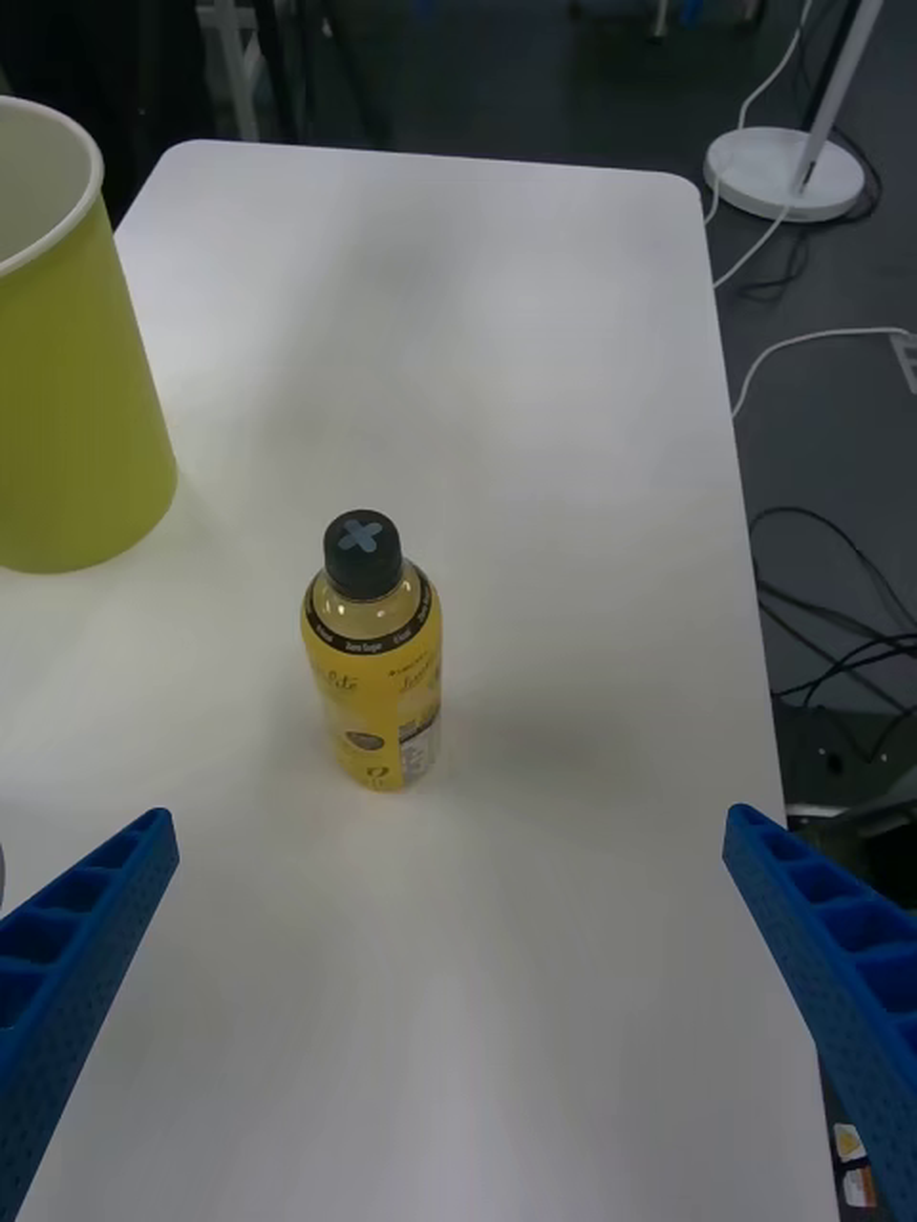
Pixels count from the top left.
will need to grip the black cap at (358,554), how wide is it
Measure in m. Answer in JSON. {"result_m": 0.029}
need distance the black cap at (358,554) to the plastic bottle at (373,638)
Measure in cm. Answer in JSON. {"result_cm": 4.1}
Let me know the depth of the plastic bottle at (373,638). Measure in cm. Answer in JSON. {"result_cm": 31.2}
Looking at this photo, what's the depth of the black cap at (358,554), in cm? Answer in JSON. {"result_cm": 28.7}
